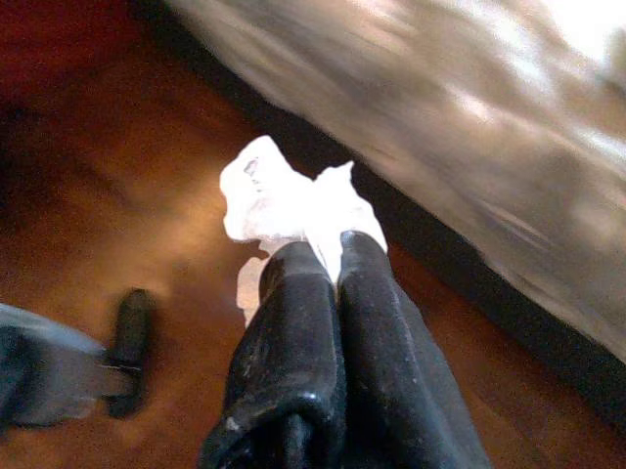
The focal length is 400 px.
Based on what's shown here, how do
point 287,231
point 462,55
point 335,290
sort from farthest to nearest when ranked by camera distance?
point 462,55 > point 287,231 > point 335,290

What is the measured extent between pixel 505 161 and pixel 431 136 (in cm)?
6.4

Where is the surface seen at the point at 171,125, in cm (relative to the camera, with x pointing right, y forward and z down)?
(-30.4, 85.4, -22.8)

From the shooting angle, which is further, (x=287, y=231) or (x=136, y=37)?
(x=136, y=37)

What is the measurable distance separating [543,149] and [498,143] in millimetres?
33

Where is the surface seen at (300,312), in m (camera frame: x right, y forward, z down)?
(-0.002, 0.060, 0.012)

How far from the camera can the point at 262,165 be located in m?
0.115

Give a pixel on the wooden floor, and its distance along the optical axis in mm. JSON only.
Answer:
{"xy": [148, 226], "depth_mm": 849}

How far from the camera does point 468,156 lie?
0.341 meters

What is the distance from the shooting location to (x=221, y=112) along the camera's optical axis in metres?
0.855

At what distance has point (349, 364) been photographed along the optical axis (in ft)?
0.192

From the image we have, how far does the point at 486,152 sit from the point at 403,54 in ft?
0.345

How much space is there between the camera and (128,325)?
2.406ft

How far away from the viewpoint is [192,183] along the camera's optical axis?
0.855 metres

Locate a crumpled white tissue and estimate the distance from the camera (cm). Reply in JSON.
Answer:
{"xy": [284, 201], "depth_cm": 10.4}

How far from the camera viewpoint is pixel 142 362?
0.704 meters

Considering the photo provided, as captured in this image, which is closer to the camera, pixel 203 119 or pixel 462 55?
pixel 462 55

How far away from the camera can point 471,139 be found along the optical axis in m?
0.326

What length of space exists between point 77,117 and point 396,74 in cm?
79.2
